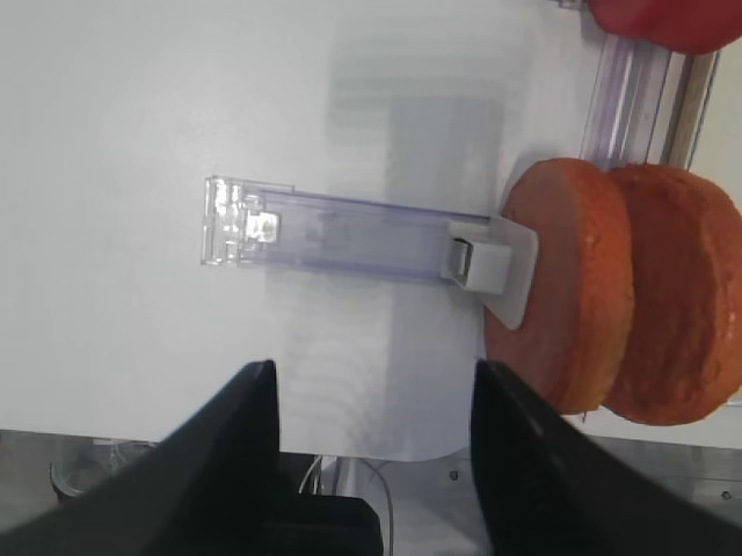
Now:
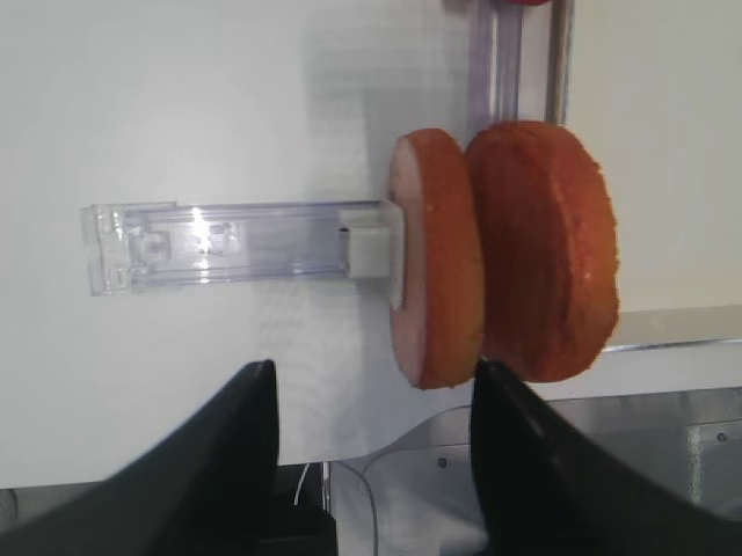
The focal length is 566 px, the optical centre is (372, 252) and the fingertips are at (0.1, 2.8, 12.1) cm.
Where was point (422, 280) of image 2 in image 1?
[564, 307]
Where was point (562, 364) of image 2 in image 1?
[682, 411]
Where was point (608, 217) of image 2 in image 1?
out of view
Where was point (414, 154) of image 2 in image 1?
[567, 183]
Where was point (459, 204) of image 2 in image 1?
[619, 241]
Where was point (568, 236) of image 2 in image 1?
[716, 288]
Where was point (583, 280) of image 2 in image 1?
[725, 335]
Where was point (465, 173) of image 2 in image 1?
[625, 211]
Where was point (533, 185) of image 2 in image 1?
[679, 232]
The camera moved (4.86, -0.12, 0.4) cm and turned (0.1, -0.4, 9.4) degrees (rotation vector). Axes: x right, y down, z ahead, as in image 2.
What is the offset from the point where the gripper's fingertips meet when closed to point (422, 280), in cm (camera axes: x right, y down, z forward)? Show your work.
Same point in image 1: (564, 307)
Lens distortion: small
Corrected for the turn = (564, 307) rotated by (-0.1, 0.4, -9.4) degrees = (575, 276)
Shift in x = 575 - 422 = 153 px
Pixels from centre = 575 - 372 = 203 px
Depth = (focal length · move right - pixels from centre · move ahead) / shift = (566 · 4.86 - 203 · 0.4) / 153 = (2750.76 - 81.2) / 153 = 2669.56 / 153 = 17.4 cm
Right of the camera = (x - centre x) · depth / focal length = (422 - 372) · 17.4 / 566 = 1.5 cm
Down from the camera = (y - centre y) · depth / focal length = (280 - 252) · 17.4 / 566 = 0.9 cm
From the fingertips = (right, down, depth) - fingertips = (1.5, 0.9, 17.4) - (0.1, 2.8, 12.1) = (1.4, -1.9, 5.3) cm
Between the fingers? no
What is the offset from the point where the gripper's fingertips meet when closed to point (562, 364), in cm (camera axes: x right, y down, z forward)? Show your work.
Same point in image 1: (682, 411)
Lens distortion: small
Corrected for the turn = (682, 411) rotated by (-0.1, 0.4, -9.4) degrees = (709, 359)
Shift in x = 709 - 562 = 147 px
Pixels from centre = 709 - 372 = 337 px
Depth = (focal length · move right - pixels from centre · move ahead) / shift = (566 · 4.86 - 337 · 0.4) / 147 = (2750.76 - 134.8) / 147 = 2615.96 / 147 = 17.8 cm
Right of the camera = (x - centre x) · depth / focal length = (562 - 372) · 17.8 / 566 = 6.0 cm
Down from the camera = (y - centre y) · depth / focal length = (364 - 252) · 17.8 / 566 = 3.5 cm
From the fingertips = (right, down, depth) - fingertips = (6.0, 3.5, 17.8) - (0.1, 2.8, 12.1) = (5.9, 0.7, 5.7) cm
Between the fingers? no
